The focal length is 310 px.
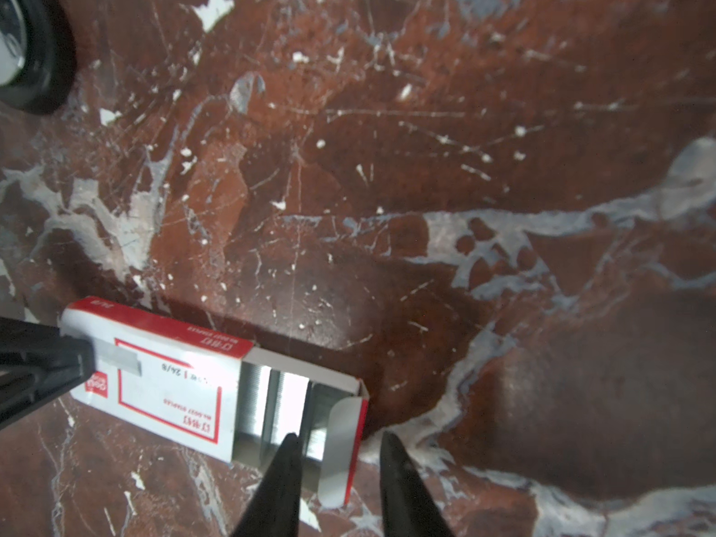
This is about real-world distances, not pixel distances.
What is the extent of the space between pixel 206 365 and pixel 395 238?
0.07 meters

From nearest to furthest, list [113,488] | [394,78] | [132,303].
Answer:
[394,78] < [132,303] < [113,488]

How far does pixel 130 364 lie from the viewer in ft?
0.34

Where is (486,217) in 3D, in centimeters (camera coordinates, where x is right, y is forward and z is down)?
(3.4, 8.4, -1.3)

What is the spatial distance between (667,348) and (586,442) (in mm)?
31

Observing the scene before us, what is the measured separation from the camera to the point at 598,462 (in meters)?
0.09

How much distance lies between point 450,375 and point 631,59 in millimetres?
83

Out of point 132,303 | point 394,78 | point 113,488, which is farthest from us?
point 113,488

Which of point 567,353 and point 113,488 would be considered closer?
point 567,353

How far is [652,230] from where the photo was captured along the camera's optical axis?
79mm

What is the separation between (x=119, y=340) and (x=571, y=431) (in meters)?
0.15

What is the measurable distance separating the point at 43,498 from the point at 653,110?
0.931 ft

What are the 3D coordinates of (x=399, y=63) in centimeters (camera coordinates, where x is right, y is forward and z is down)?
(1.0, 8.1, -5.0)

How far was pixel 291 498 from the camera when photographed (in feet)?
0.24

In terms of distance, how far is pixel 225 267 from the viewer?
0.10 meters

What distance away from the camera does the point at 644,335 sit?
3.28 inches

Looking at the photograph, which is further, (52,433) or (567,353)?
(52,433)

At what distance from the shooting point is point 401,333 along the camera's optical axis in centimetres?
9.5

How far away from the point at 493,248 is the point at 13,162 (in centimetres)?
17.4

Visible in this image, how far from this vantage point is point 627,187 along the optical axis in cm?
7.8

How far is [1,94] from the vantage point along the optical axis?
3.76 inches

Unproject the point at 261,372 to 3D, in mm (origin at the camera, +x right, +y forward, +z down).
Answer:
(-31, 95, 31)

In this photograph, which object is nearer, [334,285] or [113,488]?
[334,285]
